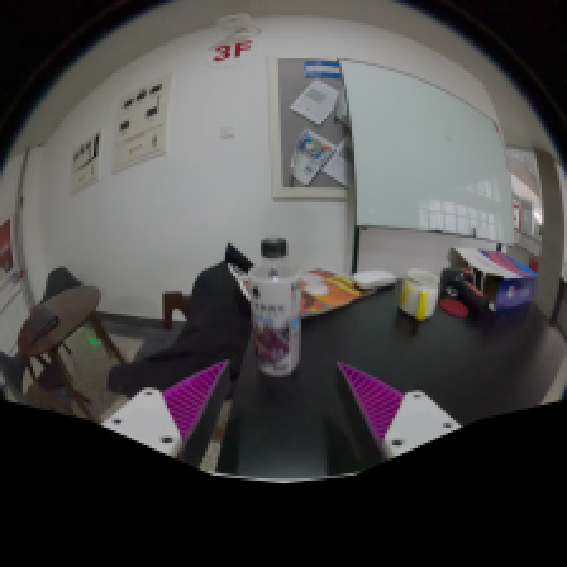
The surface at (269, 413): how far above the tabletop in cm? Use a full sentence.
The surface at (269, 413) is 0 centimeters above the tabletop.
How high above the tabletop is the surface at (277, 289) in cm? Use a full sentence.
Measured up from the tabletop, the surface at (277, 289) is at 14 centimeters.
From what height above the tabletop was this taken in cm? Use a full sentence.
The lens's height over the tabletop is 25 centimeters.
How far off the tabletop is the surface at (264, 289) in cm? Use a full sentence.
Measured up from the tabletop, the surface at (264, 289) is at 14 centimeters.
